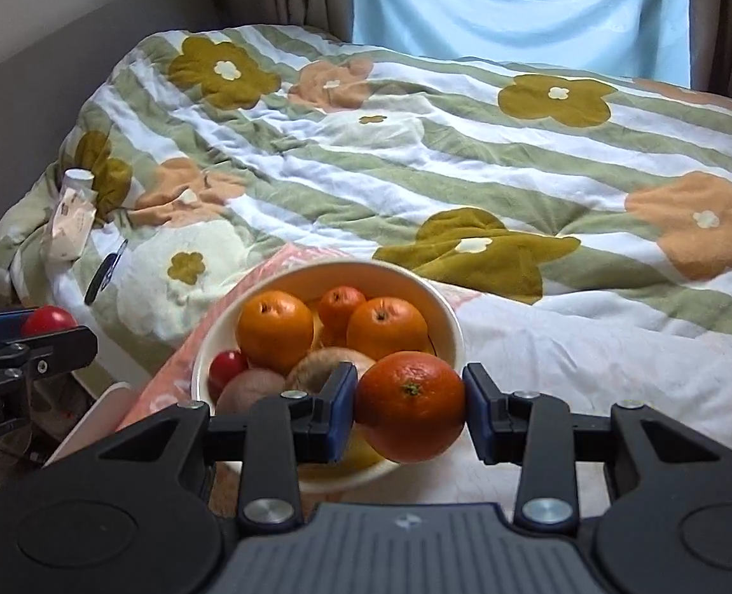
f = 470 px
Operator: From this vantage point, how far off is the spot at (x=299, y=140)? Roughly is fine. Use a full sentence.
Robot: The camera is separated from the spot at (x=299, y=140) by 40in.
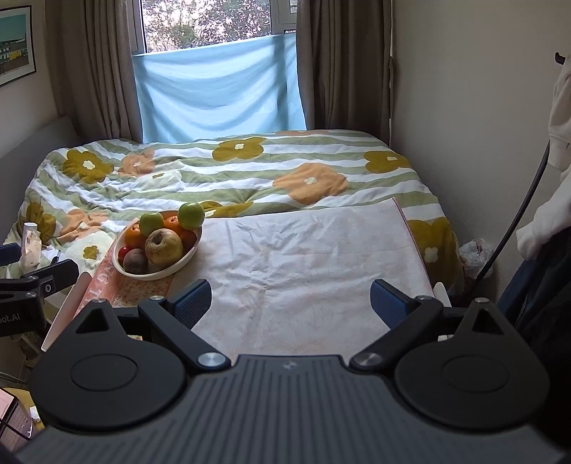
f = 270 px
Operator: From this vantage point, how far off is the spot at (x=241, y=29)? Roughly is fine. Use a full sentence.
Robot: The camera is separated from the spot at (x=241, y=29) by 53in.
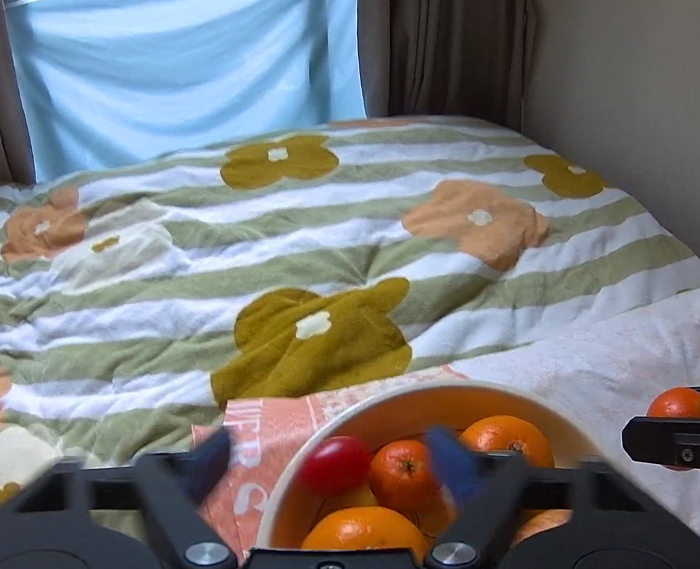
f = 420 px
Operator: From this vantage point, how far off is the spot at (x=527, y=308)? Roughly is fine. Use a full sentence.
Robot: The camera is separated from the spot at (x=527, y=308) by 24in.
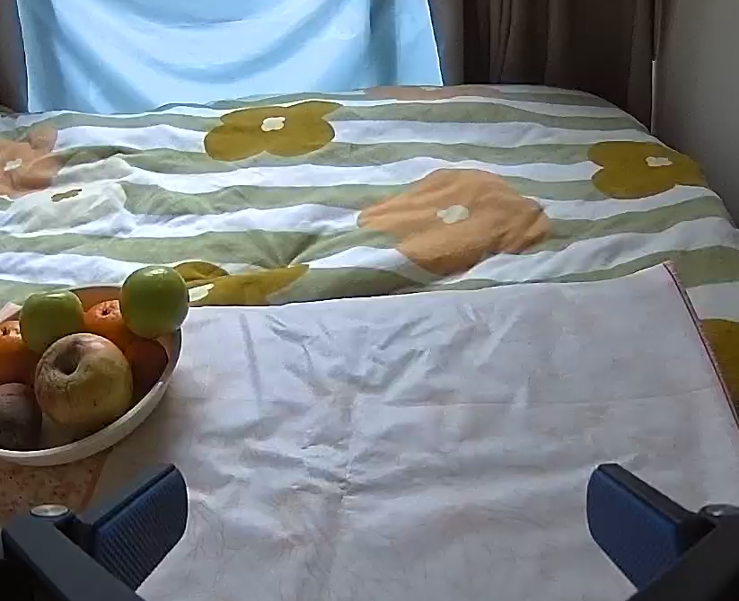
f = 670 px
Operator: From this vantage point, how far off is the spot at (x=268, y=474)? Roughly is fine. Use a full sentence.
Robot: The camera is separated from the spot at (x=268, y=474) by 17in.
